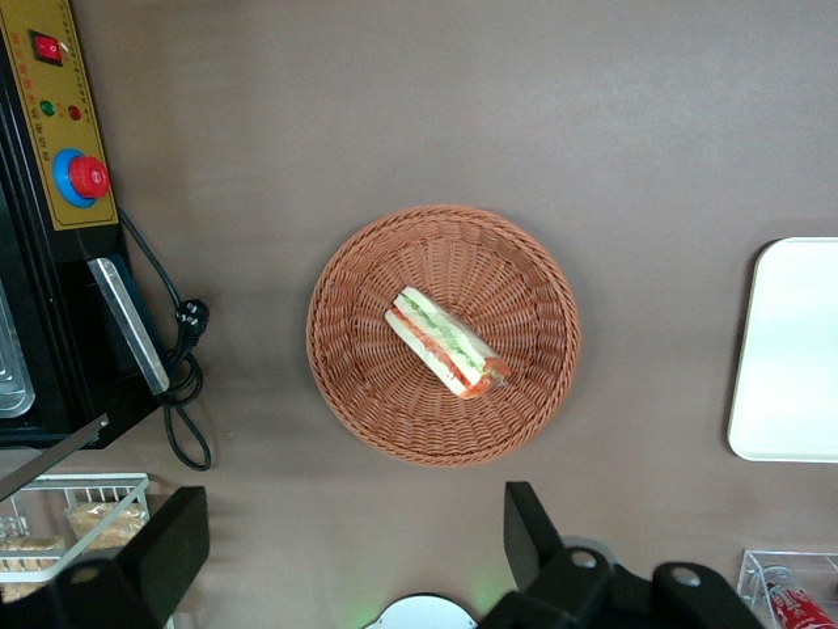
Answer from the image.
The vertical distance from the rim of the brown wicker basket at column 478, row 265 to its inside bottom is 0.04m.
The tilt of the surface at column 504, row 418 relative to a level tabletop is 53°.
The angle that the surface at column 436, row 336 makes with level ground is 50°.
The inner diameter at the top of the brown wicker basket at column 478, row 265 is 0.27m.
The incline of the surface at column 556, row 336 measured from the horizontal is 58°.
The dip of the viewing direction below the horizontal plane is 75°.
